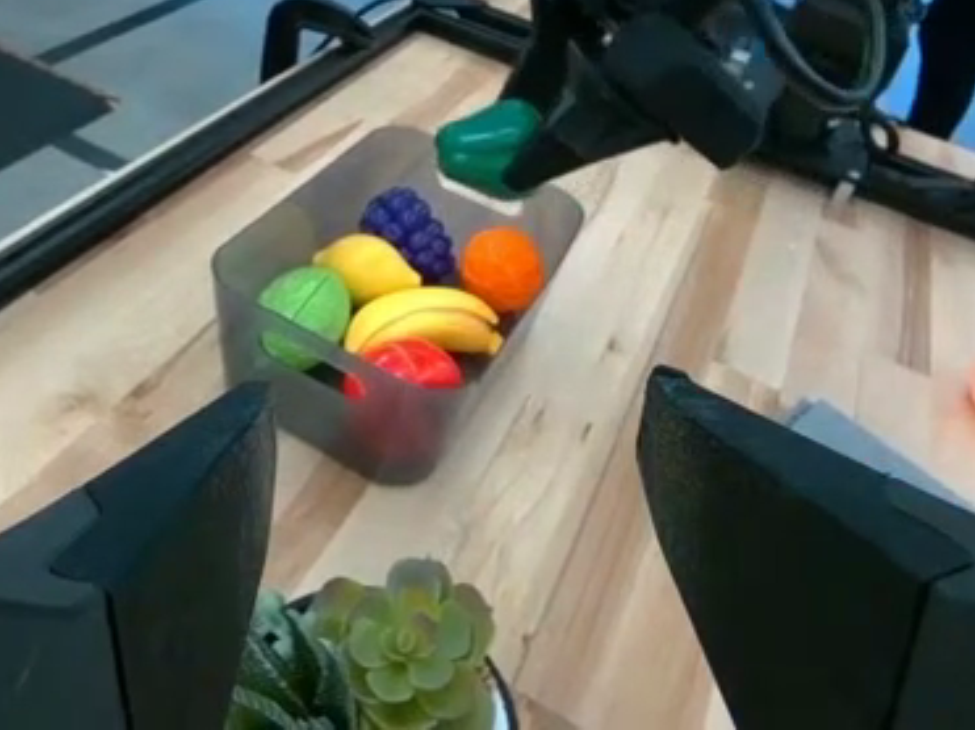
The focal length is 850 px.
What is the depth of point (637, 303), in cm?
56.6
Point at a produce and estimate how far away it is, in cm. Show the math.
Position in the image: (361, 256)
Opposite edges: (340, 240), (393, 293)
Size in the image = √((393 - 340)² + (293 - 240)²) = 75 px
Physical size ≈ 4.5 cm
Distance from the camera = focal length × physical size / size in the image = 850 × 4.5 / 75 = 51.0 cm
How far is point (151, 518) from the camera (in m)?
0.07
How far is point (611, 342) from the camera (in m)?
0.53
